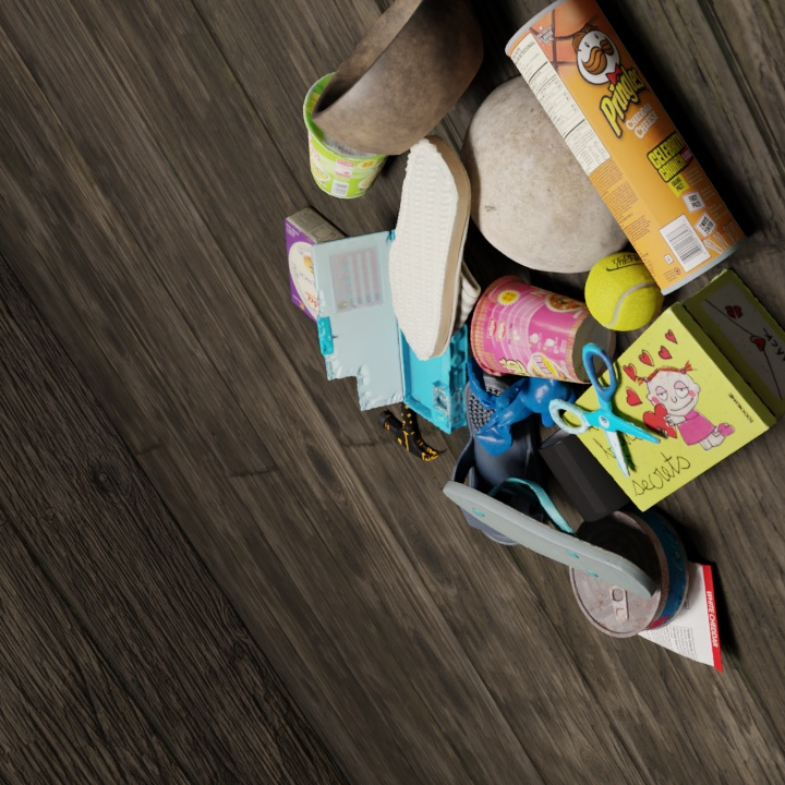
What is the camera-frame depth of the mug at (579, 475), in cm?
101.1
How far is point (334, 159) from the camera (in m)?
0.95
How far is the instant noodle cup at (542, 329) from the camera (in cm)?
93.3
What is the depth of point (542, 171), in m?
0.81
